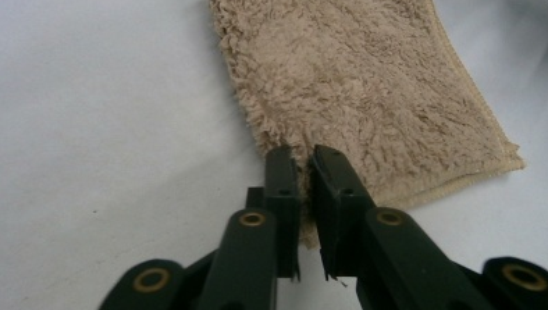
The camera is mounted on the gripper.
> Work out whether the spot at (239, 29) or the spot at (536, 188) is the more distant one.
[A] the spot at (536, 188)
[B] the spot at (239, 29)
[A]
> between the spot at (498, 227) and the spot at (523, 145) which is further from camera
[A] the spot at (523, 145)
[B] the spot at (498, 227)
[A]
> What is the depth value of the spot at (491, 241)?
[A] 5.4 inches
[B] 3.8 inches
[A]
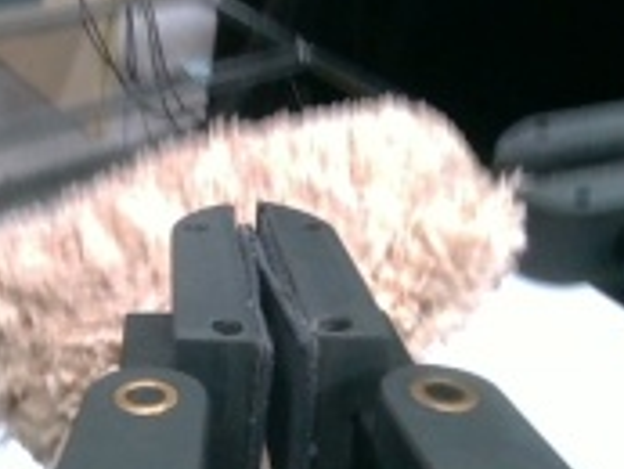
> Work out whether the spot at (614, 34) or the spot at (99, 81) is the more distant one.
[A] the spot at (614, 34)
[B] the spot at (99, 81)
[B]
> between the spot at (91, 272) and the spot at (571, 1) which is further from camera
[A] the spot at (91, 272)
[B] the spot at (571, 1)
[B]
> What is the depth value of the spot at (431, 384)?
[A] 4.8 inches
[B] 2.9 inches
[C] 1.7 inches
[B]
